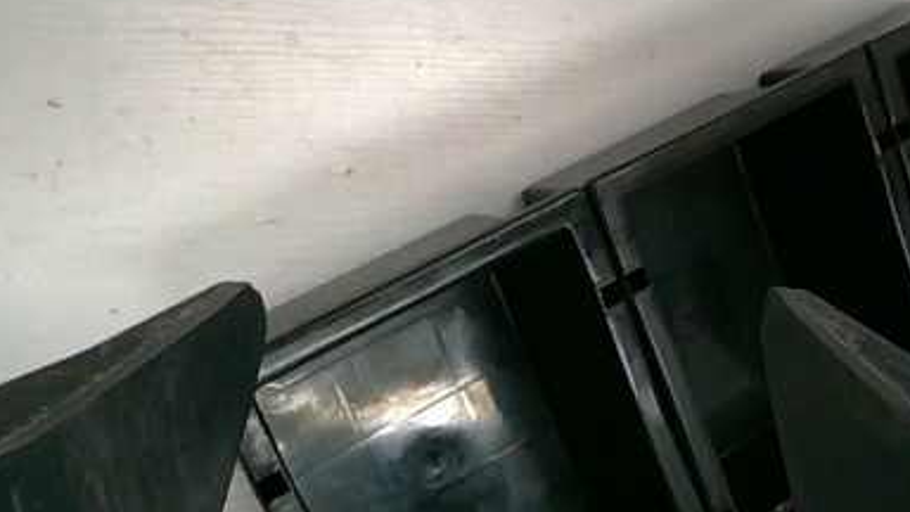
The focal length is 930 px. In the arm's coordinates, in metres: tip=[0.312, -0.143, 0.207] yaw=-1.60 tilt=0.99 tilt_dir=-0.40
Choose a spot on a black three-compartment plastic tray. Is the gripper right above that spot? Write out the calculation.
Black three-compartment plastic tray: pixel (508, 442)
Going straight down, the gripper lands at: (268, 254)
Error right in the image ≈ 0.089 m
Error up in the image ≈ -0.074 m
Image right, in the arm's axes = (cos(yaw), sin(yaw)) = (cos(-1.60), sin(-1.60)) = (-0.029, -1.000)
Image up, in the arm's axes = (-sin(yaw), cos(yaw)) = (1.000, -0.029)
Move = error right × image right + error up × image up = 0.089 × (-0.029, -1.000) + (-0.074) × (1.000, -0.029) = (-0.077, -0.087) m
Goal = tip + move = (0.312, -0.143) + (-0.077, -0.087) = (0.235, -0.230) m
Length of the move = √((-0.077)² + (-0.087)²) = 0.116 m
Lined up (within 0.02 m)? 0.116 ≥ 0.02, so no
